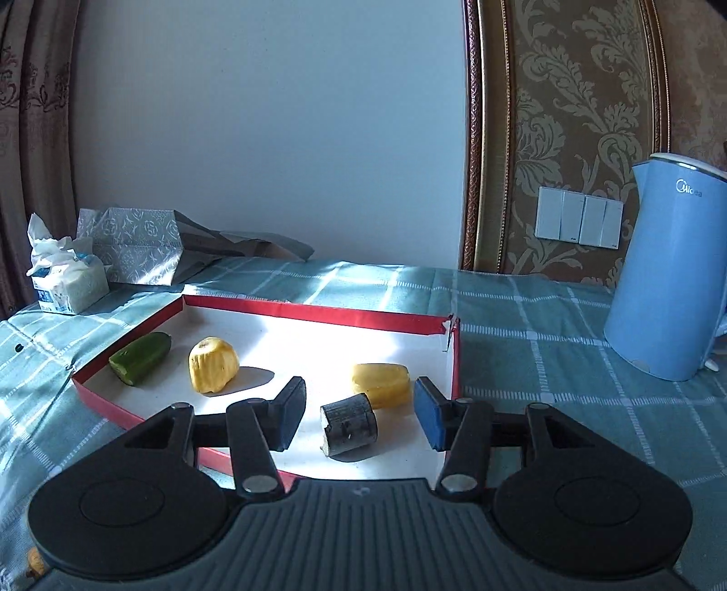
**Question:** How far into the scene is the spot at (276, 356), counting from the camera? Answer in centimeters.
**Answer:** 30.9 cm

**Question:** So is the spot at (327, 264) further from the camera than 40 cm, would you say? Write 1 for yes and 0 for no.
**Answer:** 1

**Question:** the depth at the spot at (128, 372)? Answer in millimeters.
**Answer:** 251 mm

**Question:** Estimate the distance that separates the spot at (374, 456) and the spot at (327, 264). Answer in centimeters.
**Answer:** 38.4 cm

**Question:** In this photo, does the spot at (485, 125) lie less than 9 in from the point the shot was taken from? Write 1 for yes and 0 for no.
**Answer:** 0

